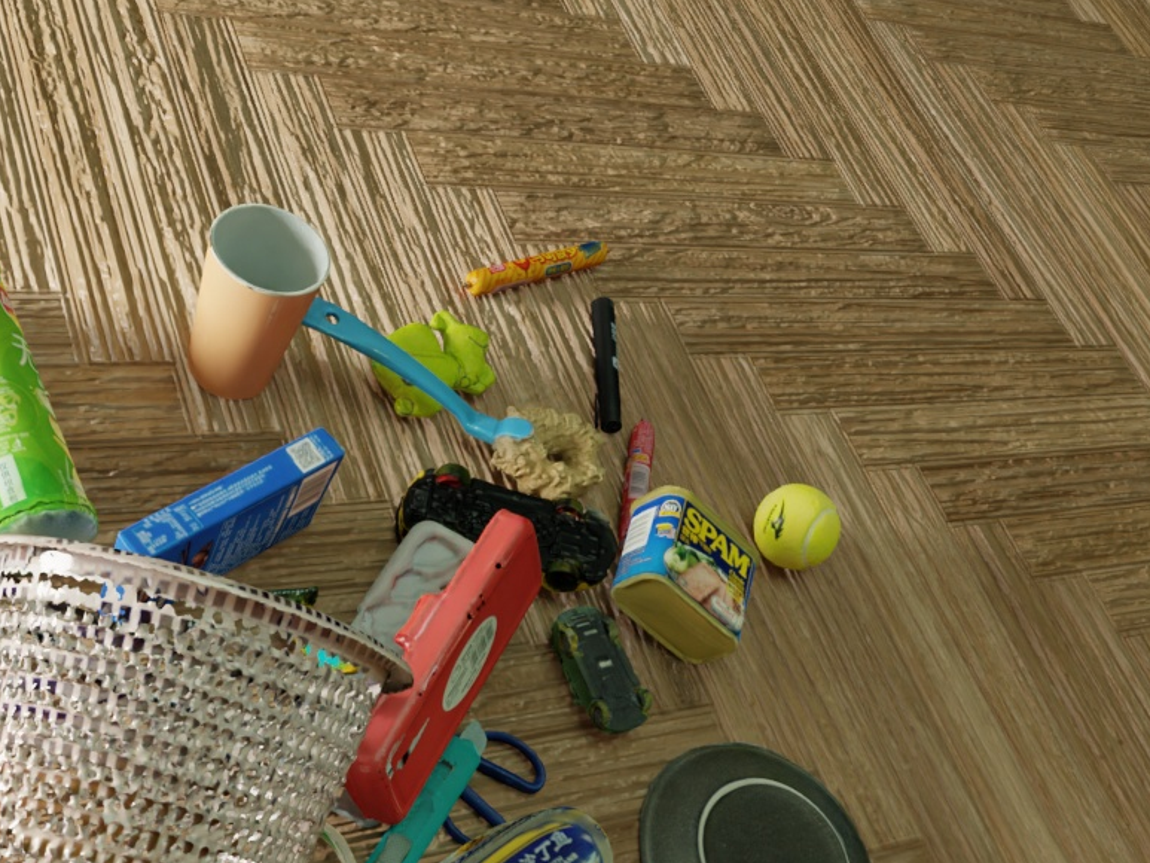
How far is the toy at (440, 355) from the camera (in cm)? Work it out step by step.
Endpoints: (378, 384), (489, 336)
True span ≈ 8.9 cm
Apparent span = √((489 − 378)² + (384 − 336)²) = 121 px
Focal length ≈ 1370 px
Distance = focal length × true span ÷ apparent span = 1370 × 8.9 ÷ 121 = 100.8 cm
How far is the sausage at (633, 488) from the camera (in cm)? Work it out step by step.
Endpoints: (638, 421), (622, 543)
True span ≈ 9.2 cm
Apparent span = √((638 − 622)² + (543 − 421)²) = 123 px
Distance = focal length × true span ÷ apparent span = 1370 × 9.2 ÷ 123 = 102.5 cm
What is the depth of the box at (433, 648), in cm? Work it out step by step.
Endpoints: (513, 512), (340, 804)
True span ≈ 20.6 cm
Apparent span = √((513 − 340)² + (804 − 512)²) = 339 px
Distance = focal length × true span ÷ apparent span = 1370 × 20.6 ÷ 339 = 83.3 cm
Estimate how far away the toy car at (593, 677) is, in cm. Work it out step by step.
Endpoints: (566, 610), (629, 731)
True span ≈ 9.1 cm
Apparent span = √((629 − 566)² + (731 − 610)²) = 136 px
Distance = focal length × true span ÷ apparent span = 1370 × 9.1 ÷ 136 = 91.7 cm
